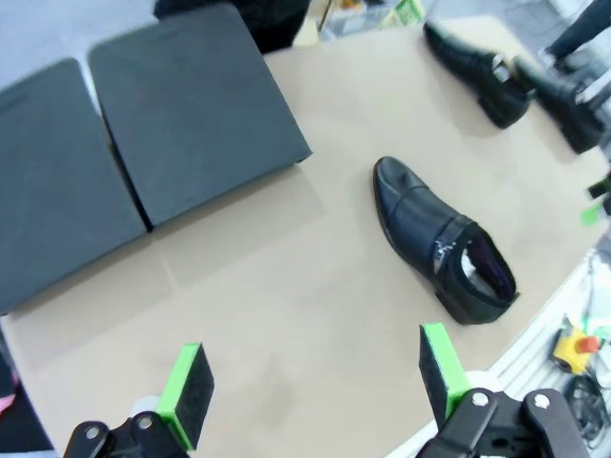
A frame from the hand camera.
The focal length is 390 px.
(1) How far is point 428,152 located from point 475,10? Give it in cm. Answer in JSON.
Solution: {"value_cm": 269.7}
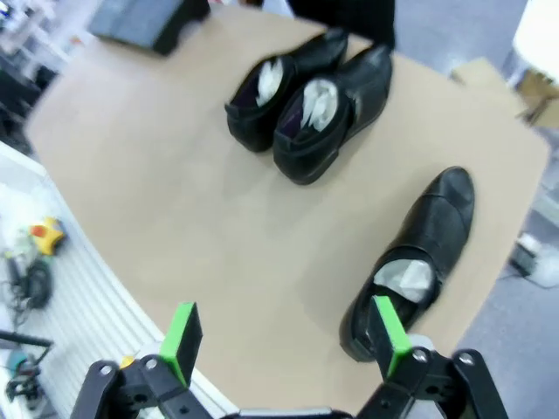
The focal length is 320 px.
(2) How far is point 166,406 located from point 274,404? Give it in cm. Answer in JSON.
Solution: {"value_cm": 35.8}
